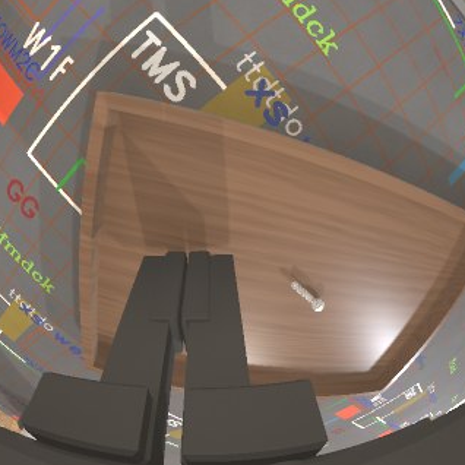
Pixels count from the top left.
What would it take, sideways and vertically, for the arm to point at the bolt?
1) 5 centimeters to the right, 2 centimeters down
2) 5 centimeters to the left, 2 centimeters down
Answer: 1
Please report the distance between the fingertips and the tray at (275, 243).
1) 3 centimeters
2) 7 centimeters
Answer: 1
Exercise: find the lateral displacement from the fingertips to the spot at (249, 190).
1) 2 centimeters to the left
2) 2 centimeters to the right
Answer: 2
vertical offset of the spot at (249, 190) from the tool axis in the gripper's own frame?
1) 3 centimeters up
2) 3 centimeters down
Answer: 1
